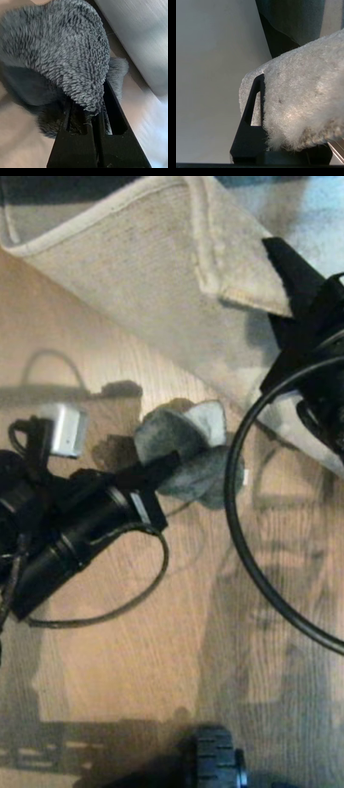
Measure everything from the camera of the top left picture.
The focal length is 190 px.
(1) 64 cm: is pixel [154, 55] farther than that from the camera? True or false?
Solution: false
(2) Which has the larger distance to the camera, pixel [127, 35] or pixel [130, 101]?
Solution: That would be pixel [130, 101].
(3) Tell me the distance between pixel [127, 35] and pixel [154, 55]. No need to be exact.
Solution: Best guess: 5 cm.
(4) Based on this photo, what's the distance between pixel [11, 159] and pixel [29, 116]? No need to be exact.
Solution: ~6 cm
